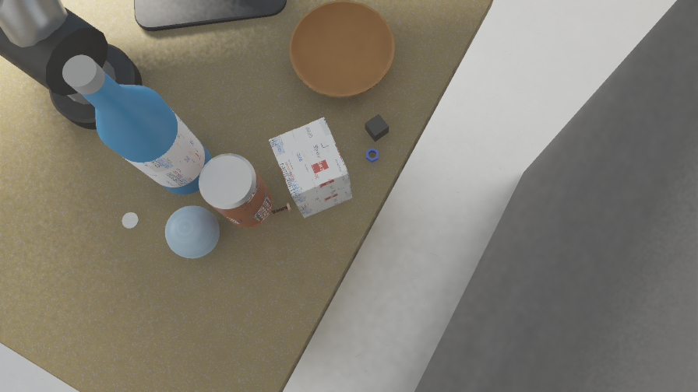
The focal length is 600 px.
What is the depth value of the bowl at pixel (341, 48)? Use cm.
84.2 centimeters
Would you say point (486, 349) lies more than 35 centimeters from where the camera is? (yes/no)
yes
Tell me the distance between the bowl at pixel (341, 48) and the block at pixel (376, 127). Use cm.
13.5 centimeters
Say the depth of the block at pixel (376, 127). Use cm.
79.2 centimeters
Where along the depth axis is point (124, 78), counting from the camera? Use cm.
81.0 centimeters
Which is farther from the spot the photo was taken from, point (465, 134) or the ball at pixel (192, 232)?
point (465, 134)
